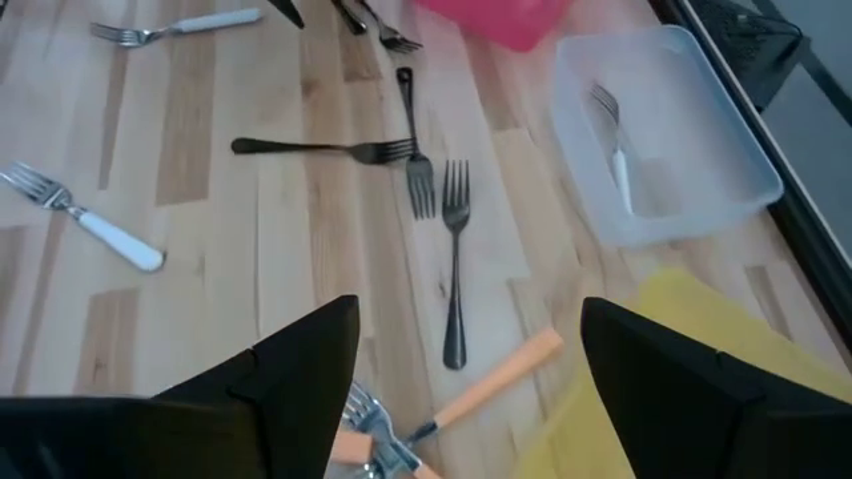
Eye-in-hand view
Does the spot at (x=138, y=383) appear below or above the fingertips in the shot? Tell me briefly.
In the shot, the spot at (x=138, y=383) is below the fingertips.
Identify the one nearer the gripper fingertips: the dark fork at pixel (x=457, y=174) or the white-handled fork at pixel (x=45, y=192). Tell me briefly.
The dark fork — that one's closer.
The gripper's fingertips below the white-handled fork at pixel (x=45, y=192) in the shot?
Yes.
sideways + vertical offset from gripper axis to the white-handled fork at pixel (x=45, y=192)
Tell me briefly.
It's 13.9 inches to the left and 1.4 inches down.
